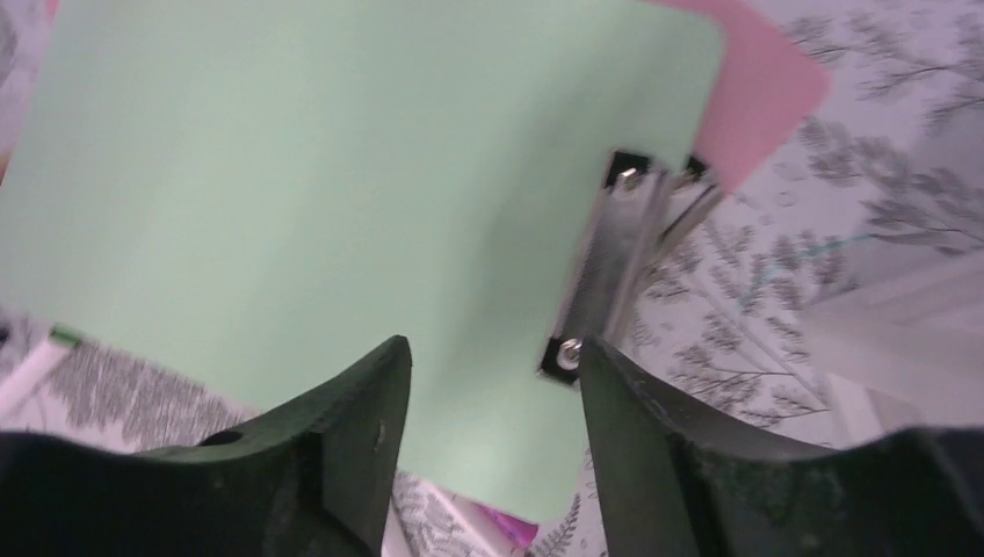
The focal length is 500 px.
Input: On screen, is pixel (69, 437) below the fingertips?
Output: yes
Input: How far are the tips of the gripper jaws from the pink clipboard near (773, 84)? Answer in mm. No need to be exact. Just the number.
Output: 164
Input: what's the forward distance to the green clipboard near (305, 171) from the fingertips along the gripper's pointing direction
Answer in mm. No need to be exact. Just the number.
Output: 110
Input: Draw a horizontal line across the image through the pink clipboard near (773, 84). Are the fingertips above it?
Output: no
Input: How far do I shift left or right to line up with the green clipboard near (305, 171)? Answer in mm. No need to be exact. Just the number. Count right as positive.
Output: -89
